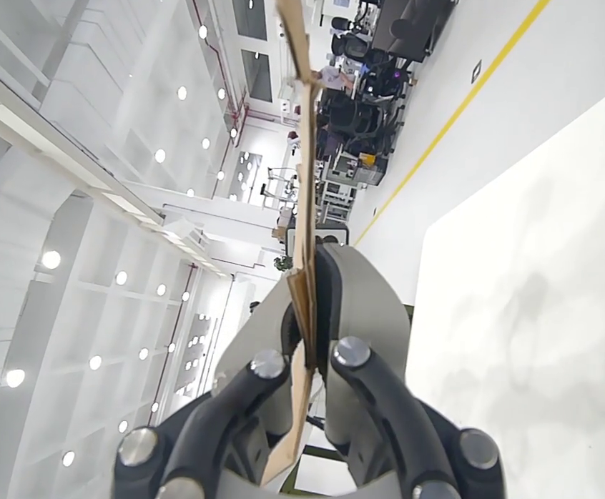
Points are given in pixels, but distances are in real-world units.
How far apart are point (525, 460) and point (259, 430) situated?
0.348 m

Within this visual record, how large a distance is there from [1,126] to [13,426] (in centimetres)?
356.1

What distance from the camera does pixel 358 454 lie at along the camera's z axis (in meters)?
0.080

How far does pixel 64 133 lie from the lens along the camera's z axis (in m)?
3.764

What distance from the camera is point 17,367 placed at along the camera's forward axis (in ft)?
14.321

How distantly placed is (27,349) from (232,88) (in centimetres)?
602.0

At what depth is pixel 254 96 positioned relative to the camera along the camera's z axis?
7458 mm

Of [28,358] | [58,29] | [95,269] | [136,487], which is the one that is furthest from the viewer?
[95,269]

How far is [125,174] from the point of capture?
5.315 meters

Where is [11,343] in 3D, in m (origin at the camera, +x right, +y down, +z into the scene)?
(-3.839, 1.225, 4.391)

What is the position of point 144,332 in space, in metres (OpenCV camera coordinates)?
(-3.087, 1.602, 6.602)

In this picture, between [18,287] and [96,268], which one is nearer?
[18,287]

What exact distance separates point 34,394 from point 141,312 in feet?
7.881

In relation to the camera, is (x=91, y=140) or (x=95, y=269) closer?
(x=91, y=140)

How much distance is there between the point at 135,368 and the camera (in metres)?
6.387

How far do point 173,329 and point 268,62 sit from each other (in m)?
6.070

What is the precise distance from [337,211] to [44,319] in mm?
4462

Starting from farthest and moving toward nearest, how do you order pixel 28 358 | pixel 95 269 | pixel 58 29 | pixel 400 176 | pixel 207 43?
pixel 207 43
pixel 95 269
pixel 28 358
pixel 58 29
pixel 400 176

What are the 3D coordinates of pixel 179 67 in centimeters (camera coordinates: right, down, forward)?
(-214.2, -315.4, 600.6)

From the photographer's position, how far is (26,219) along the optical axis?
4172mm

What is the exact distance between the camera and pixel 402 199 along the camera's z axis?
9.807ft

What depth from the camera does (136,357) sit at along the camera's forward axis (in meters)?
6.382
